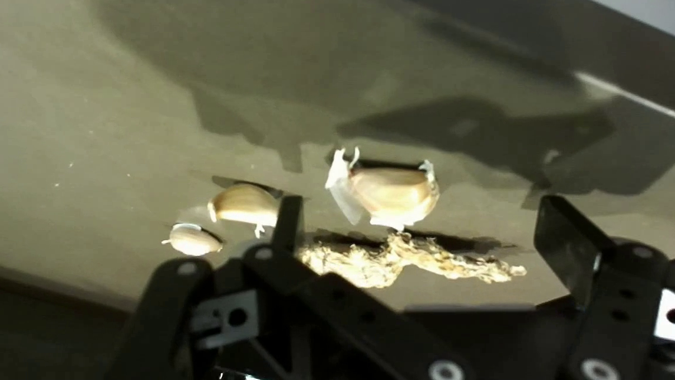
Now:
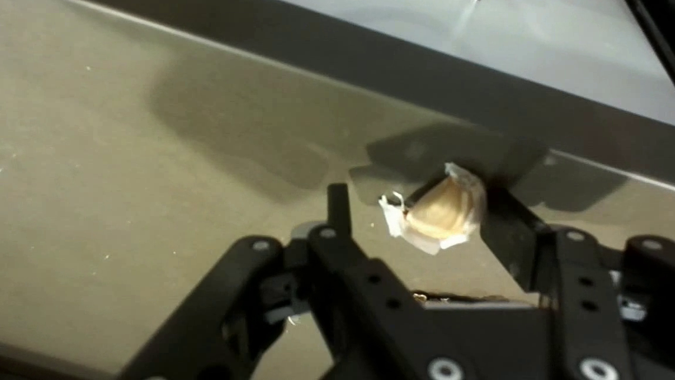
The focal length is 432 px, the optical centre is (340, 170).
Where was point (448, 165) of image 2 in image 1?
moved
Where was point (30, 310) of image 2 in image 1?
out of view
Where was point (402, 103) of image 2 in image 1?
[413, 6]
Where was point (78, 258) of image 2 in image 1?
[17, 175]
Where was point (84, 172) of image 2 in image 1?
[4, 74]
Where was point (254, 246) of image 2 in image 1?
on the gripper
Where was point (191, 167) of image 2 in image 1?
[139, 76]
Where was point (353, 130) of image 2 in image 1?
[345, 40]
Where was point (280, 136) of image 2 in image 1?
[251, 42]
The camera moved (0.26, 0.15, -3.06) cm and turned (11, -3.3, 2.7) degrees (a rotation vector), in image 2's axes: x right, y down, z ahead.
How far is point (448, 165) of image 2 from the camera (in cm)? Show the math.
Same point in image 1: it moved, so can't triangulate
Depth ≈ 15.8 cm
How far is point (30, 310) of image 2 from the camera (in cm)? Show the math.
Same point in image 1: out of view, so can't triangulate
Depth ≈ 37.5 cm
